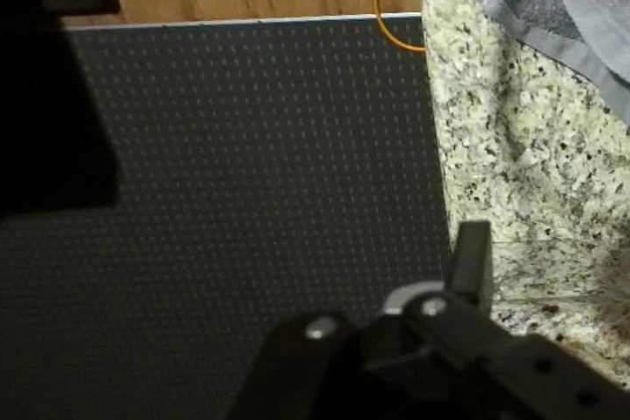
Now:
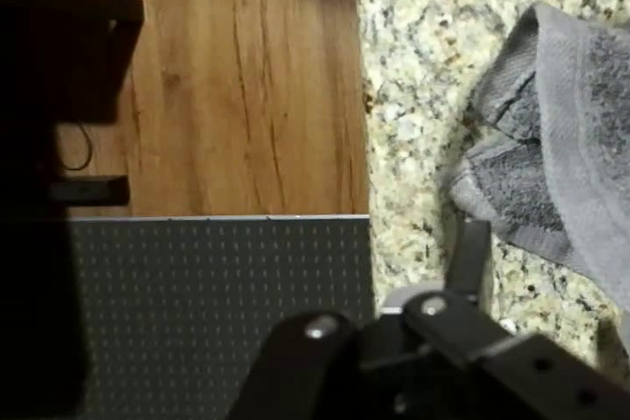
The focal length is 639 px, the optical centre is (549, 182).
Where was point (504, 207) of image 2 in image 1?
[521, 13]
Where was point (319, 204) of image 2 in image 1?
[306, 6]
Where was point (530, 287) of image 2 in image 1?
[539, 69]
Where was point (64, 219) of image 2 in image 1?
[60, 28]
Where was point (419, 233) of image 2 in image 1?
[461, 33]
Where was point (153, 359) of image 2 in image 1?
[175, 154]
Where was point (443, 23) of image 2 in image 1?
out of view
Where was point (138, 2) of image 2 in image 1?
out of view
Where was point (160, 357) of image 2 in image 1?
[181, 152]
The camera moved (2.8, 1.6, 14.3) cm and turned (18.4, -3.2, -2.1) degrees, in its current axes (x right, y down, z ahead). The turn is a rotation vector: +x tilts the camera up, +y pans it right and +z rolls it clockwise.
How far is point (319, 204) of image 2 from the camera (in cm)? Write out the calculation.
Same point in image 1: (306, 6)
Lens distortion: small
With the camera's turn undone = (306, 6) rotated by (-18.4, 3.2, 2.1) degrees = (357, 209)
Parallax in x = 357 - 319 = 38 px
Pixels from centre = 357 - 549 = -192 px
Depth = (focal length × move right - pixels from centre × move ahead) / parallax = (639 × 2.8 - (-192) × 14.3) / 38 = (1789.2 - (-2745.6)) / 38 = 4534.8 / 38 = 119.3 cm
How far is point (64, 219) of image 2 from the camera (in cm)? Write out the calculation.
Same point in image 1: (60, 28)
Lens distortion: small
With the camera's turn undone = (60, 28) rotated by (-18.4, 3.2, 2.1) degrees = (129, 222)
Parallax in x = 129 - 64 = 65 px
Pixels from centre = 129 - 549 = -420 px
Depth = (focal length × move right - pixels from centre × move ahead) / parallax = (639 × 2.8 - (-420) × 14.3) / 65 = (1789.2 - (-6006)) / 65 = 7795.2 / 65 = 119.9 cm
